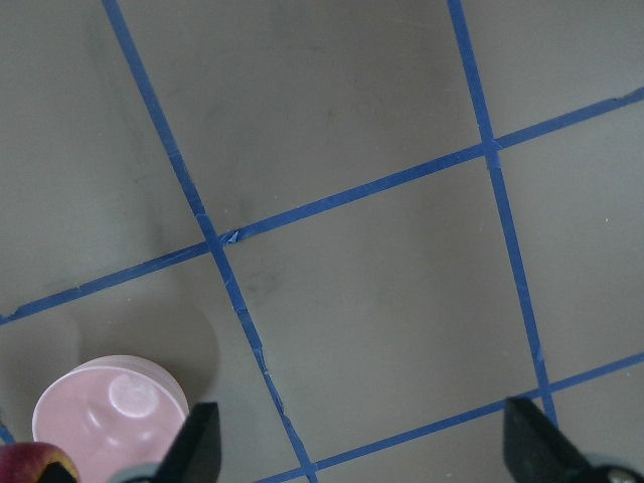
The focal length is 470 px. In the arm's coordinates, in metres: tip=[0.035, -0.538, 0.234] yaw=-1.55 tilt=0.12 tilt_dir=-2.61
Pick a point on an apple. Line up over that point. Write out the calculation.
Apple: at (23, 460)
Spot straight below the gripper: (324, 256)
Error right in the image ≈ -0.184 m
Error up in the image ≈ -0.084 m
Image right, in the arm's axes = (cos(yaw), sin(yaw)) = (cos(-1.55), sin(-1.55)) = (0.021, -1.000)
Image up, in the arm's axes = (-sin(yaw), cos(yaw)) = (1.000, 0.021)
Move = error right × image right + error up × image up = -0.184 × (0.021, -1.000) + (-0.084) × (1.000, 0.021) = (-0.088, 0.182) m
New position = tip + move = (0.035, -0.538) + (-0.088, 0.182) = (-0.053, -0.356) m
Length of the move = √((-0.088)² + 0.182²) = 0.202 m
Lined up before moving (within 0.02 m)? 0.202 ≥ 0.02, so no
